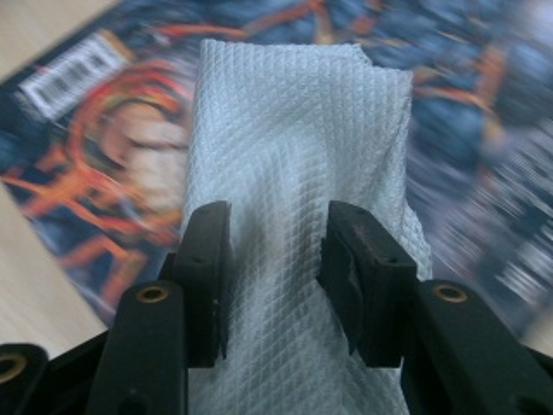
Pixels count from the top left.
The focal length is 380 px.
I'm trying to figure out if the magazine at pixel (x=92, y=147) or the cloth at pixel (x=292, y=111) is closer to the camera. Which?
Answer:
The nearer one is the cloth.
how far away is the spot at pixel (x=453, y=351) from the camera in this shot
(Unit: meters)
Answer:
I'd estimate 0.056 meters.
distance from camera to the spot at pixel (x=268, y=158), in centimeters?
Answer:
Around 10.3 centimeters.
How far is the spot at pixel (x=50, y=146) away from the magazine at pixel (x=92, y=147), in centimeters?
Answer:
Around 1.5 centimeters, point to point.
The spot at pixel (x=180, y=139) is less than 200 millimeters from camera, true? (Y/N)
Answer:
Y
